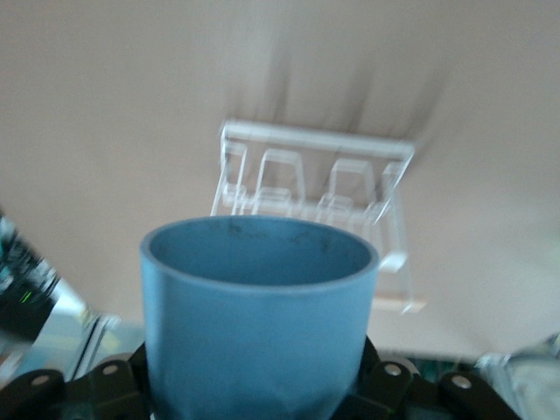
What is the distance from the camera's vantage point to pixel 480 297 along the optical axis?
27.18 inches

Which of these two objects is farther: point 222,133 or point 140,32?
point 222,133

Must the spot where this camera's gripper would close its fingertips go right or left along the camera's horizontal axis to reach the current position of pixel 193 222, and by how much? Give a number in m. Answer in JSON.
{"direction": "left", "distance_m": 0.029}

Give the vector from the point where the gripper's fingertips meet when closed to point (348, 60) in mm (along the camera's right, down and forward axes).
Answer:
(75, -213, 167)

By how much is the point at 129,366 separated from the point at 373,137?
0.36 meters

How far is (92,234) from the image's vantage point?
625 millimetres

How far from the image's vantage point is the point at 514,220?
1.629ft

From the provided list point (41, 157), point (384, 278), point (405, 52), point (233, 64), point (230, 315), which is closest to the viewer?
point (230, 315)

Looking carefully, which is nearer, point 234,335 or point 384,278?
point 234,335

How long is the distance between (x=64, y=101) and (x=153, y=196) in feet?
0.57

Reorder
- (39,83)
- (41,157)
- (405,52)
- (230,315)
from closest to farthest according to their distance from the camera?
(230,315) < (405,52) < (39,83) < (41,157)

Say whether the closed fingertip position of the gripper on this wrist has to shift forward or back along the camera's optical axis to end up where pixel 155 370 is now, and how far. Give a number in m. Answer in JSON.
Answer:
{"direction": "back", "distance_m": 0.053}

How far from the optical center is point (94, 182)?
1.663ft

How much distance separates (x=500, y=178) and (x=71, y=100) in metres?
0.54

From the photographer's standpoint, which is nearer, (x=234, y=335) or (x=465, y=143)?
(x=234, y=335)

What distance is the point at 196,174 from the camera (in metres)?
0.48

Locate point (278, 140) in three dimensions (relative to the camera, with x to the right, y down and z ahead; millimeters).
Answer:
(-5, -89, 414)

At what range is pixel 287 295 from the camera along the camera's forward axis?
0.09 meters

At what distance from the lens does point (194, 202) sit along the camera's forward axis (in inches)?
20.68

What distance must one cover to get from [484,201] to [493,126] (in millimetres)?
134

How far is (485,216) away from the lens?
495 millimetres

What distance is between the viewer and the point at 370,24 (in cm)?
30.4

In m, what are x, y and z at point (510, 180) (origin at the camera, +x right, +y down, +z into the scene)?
(0.296, -0.043, 0.437)

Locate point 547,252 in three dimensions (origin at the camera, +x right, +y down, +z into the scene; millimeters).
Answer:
(435, 64, 552)

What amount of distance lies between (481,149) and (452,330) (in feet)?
1.97

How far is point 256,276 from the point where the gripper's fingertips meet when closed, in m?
0.03

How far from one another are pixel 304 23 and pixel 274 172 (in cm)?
19.4
